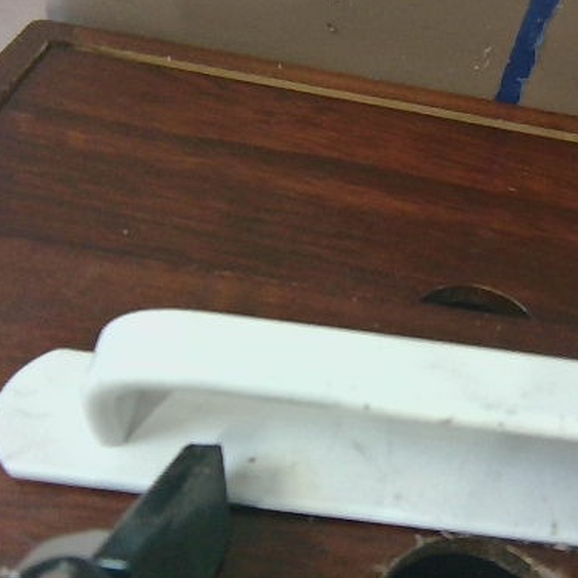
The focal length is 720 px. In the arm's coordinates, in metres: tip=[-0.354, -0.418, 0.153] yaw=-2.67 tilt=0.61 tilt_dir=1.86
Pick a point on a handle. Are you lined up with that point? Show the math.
Handle: at (420, 403)
Where the gripper would land if it went straight down: (435, 437)
Offset right in the image ≈ -0.003 m
Offset up in the image ≈ 0.030 m
Image right, in the arm's axes = (cos(yaw), sin(yaw)) = (cos(-2.67), sin(-2.67)) = (-0.891, -0.454)
Image up, in the arm's axes = (-sin(yaw), cos(yaw)) = (0.454, -0.891)
Move = offset right · image right + offset up · image up = -0.003 · (-0.891, -0.454) + 0.030 · (0.454, -0.891) = (0.016, -0.025) m
New position = tip + move = (-0.354, -0.418) + (0.016, -0.025) = (-0.338, -0.443) m
Length of the move = √(0.016² + (-0.025)²) = 0.030 m
Lined up (within 0.02 m)? 0.030 ≥ 0.02, so no
